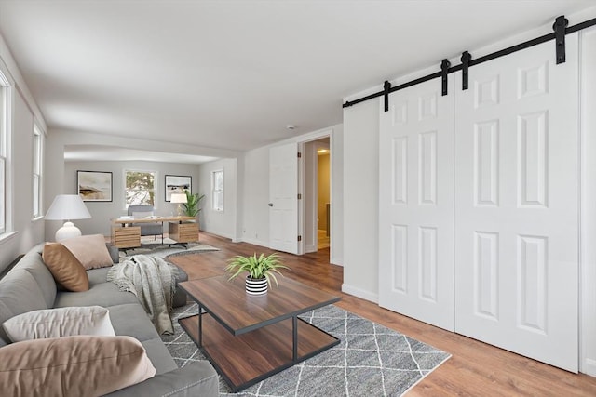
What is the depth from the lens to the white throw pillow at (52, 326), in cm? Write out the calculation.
Edges: (2, 327), (110, 320)
Real span parallel to the image plane ≈ 37.7 cm
Span in the image = √((110 − 2)² + (327 − 320)²) = 108 px
Focal length ≈ 300 px
Distance = focal length × real span / span in the image = 300 × 37.7 / 108 = 104.7 cm
